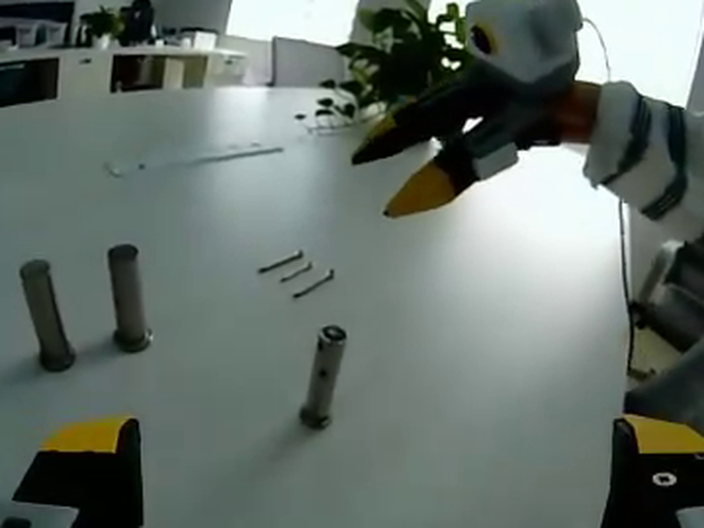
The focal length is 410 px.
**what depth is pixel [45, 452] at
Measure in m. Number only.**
0.069

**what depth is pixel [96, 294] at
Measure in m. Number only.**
0.264

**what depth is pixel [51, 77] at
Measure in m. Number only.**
2.104

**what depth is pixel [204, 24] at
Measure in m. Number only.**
3.972

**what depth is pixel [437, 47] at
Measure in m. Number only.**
0.864

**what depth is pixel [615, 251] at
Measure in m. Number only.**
0.599

